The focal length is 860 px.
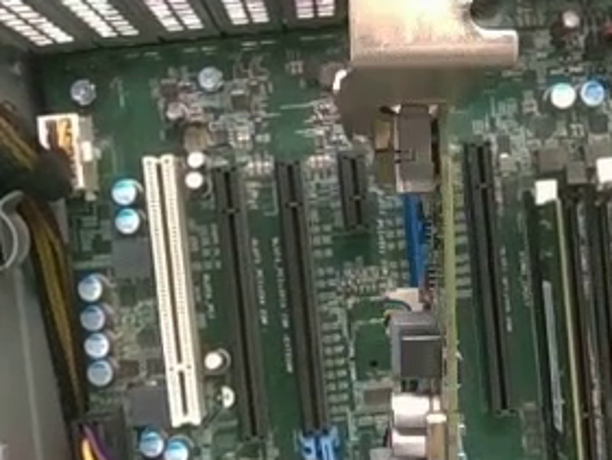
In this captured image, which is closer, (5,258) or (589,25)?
(5,258)

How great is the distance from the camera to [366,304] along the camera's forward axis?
284 millimetres

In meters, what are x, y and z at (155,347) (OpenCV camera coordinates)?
(-0.049, 0.039, 0.286)

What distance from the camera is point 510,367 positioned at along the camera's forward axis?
279mm

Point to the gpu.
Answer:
(419, 384)

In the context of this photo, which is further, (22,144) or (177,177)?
(177,177)

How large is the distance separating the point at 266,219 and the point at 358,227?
3.1 cm

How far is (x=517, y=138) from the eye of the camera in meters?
0.283

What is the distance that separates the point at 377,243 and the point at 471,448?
0.076 metres

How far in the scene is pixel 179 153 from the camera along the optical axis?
0.937 ft

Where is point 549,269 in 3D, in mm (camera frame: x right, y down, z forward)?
(76, 12, 264)

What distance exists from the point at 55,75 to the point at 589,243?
0.184 m

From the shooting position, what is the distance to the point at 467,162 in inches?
10.88

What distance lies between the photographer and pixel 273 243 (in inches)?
11.21

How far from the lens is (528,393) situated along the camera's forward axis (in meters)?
0.281

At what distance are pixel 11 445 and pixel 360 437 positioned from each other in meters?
0.109

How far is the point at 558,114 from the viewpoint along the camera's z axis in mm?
282

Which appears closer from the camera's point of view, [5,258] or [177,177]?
[5,258]
